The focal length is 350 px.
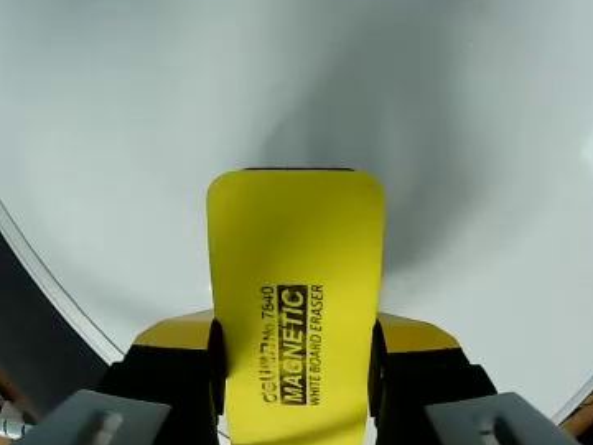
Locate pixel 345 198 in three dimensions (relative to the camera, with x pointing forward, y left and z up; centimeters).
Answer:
(8.8, -1.2, 0.6)

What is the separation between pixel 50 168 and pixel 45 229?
0.036 metres

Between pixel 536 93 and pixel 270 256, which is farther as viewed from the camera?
pixel 536 93

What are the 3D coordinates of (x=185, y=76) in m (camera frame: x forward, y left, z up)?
(0.141, 0.051, 0.064)

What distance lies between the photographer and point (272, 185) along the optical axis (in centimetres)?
8.8

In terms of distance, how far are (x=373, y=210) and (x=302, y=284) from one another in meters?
0.027

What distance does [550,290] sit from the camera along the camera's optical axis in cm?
15.1

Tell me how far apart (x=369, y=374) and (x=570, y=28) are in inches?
7.57

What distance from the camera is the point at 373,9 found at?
129 millimetres

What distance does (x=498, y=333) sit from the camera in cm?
15.8

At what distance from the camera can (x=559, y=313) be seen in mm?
154

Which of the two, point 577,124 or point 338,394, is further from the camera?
point 577,124

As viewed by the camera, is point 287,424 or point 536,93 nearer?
point 287,424

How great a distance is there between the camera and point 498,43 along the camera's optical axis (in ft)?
0.418

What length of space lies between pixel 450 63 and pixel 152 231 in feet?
0.521

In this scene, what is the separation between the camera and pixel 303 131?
14.2 cm

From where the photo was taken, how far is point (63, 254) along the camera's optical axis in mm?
165

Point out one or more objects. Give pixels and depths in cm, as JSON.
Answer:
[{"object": "yellow eraser", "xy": [297, 309], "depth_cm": 9.2}]
